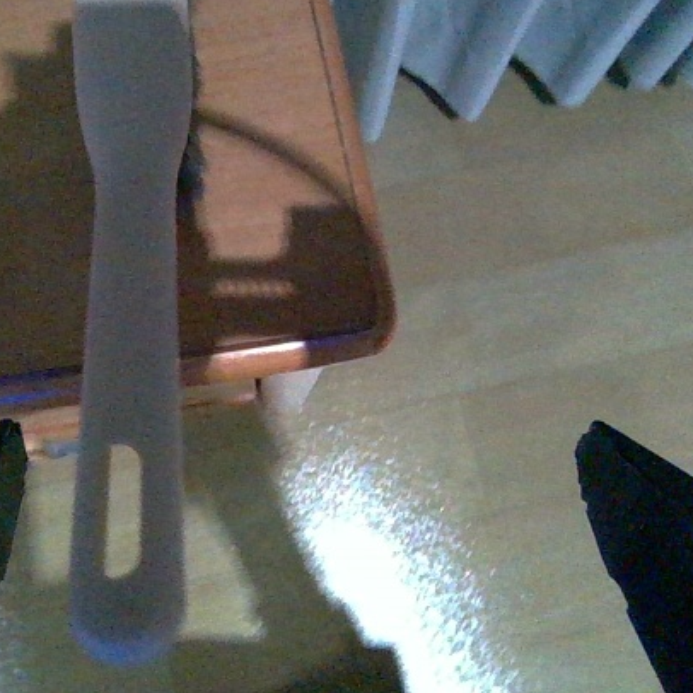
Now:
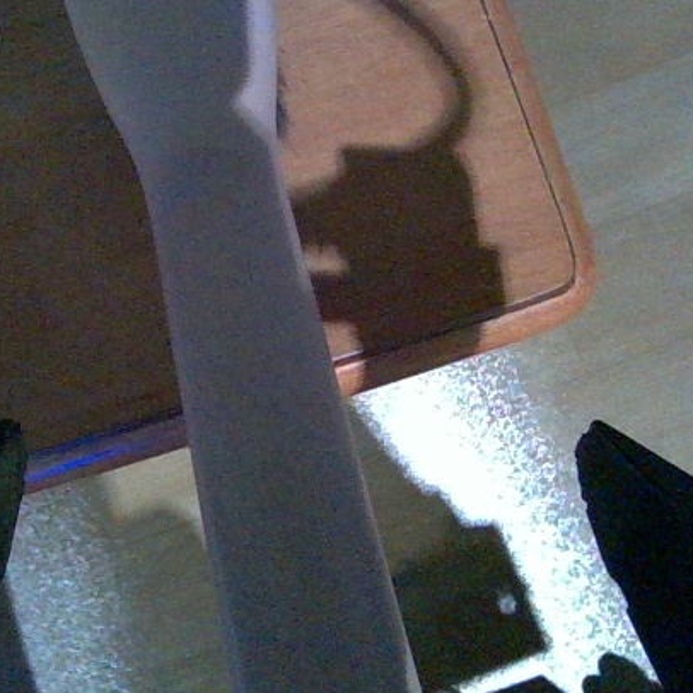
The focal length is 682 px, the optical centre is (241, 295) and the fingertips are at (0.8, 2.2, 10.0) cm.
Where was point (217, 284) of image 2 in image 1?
[121, 243]
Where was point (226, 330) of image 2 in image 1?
[114, 272]
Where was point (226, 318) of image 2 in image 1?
[116, 266]
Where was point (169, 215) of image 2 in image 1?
[104, 199]
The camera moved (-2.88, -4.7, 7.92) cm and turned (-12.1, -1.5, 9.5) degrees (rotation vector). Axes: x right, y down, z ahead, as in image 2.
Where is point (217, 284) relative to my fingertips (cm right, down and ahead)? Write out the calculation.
Same point in image 1: (121, 243)
Lens distortion: small
With the camera's turn undone = (121, 243) rotated by (12.1, 1.5, -9.5) degrees = (116, 115)
Shift in y = 115 - 284 = -169 px
Pixels from centre = 115 - 295 = -180 px
Depth = (focal length * move down - pixels from centre * move ahead) / shift = (682 * (-4.7) - (-180) * 7.92) / (-169) = (-3205.4 - (-1425.6)) / (-169) = -1779.8 / (-169) = 10.5 cm
Right of the camera = (x - centre x) * depth / focal length = (217 - 241) * 10.5 / 682 = -0.4 cm
Down from the camera = (y - centre y) * depth / focal length = (284 - 295) * 10.5 / 682 = -0.2 cm
From the fingertips = (right, down, depth) - fingertips = (-0.4, -0.2, 10.5) - (0.8, 2.2, 10.0) = (-1.2, -2.4, 0.5) cm
Between the fingers? no
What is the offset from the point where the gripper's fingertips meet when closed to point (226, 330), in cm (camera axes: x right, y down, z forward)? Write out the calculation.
Same point in image 1: (114, 272)
Lens distortion: small
With the camera's turn undone = (114, 272) rotated by (12.1, 1.5, -9.5) degrees = (115, 146)
Shift in y = 146 - 330 = -184 px
Pixels from centre = 146 - 295 = -149 px
Depth = (focal length * move down - pixels from centre * move ahead) / shift = (682 * (-4.7) - (-149) * 7.92) / (-184) = (-3205.4 - (-1180.08)) / (-184) = -2025.32 / (-184) = 11.0 cm
Right of the camera = (x - centre x) * depth / focal length = (226 - 241) * 11.0 / 682 = -0.2 cm
Down from the camera = (y - centre y) * depth / focal length = (330 - 295) * 11.0 / 682 = 0.6 cm
From the fingertips = (right, down, depth) - fingertips = (-0.2, 0.6, 11.0) - (0.8, 2.2, 10.0) = (-1.0, -1.6, 1.0) cm
Between the fingers? no
